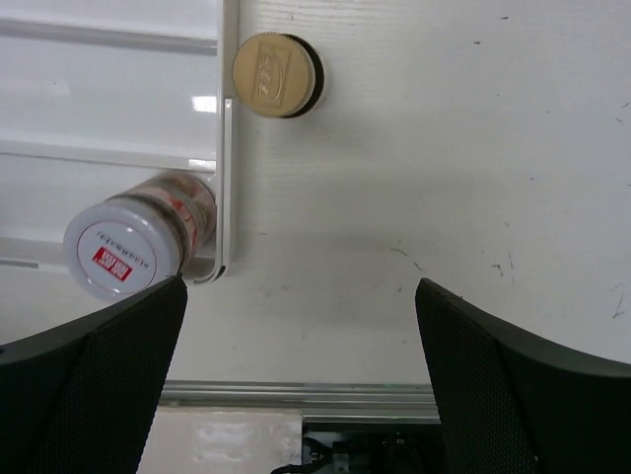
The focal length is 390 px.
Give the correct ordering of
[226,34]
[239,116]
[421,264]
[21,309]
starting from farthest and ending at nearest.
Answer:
[21,309] > [421,264] > [239,116] > [226,34]

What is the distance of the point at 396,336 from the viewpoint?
35.4 centimetres

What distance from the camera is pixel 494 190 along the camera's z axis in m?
0.30

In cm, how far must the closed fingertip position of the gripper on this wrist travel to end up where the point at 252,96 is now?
7.1

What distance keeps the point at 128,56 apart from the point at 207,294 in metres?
0.19

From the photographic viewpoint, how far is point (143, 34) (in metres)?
0.26

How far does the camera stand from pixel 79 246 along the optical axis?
0.687 feet

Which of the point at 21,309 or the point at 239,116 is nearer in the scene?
the point at 239,116

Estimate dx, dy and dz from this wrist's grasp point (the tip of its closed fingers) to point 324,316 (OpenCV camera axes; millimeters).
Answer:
(14, 49, 198)

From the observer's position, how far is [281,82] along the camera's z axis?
13.3 cm

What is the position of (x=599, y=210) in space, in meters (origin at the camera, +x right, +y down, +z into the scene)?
(0.226, -0.026, 0.304)

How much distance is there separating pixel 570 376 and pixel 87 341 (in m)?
0.10

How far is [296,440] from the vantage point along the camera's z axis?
1.314 ft

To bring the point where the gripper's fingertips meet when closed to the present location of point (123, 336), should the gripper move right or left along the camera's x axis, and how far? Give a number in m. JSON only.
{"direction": "left", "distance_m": 0.045}

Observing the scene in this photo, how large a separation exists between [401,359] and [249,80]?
304mm

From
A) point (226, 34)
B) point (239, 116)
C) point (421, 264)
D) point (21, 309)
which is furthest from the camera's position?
point (21, 309)

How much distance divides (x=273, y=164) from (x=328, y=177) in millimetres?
43

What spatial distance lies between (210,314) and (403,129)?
0.23 meters

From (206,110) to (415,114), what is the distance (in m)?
0.15

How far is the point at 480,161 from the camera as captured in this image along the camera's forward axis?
0.29 m

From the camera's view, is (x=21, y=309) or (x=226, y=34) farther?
(x=21, y=309)

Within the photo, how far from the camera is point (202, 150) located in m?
0.29

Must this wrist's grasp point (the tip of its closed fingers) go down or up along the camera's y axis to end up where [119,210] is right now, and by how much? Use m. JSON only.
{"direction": "up", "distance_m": 0.033}

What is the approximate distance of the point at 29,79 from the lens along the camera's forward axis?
270 millimetres

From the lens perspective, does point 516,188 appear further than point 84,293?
No

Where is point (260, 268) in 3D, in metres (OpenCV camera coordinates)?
(-0.047, 0.021, 0.329)

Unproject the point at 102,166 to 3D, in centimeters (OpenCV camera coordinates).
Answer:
(-16.3, -5.8, 29.2)
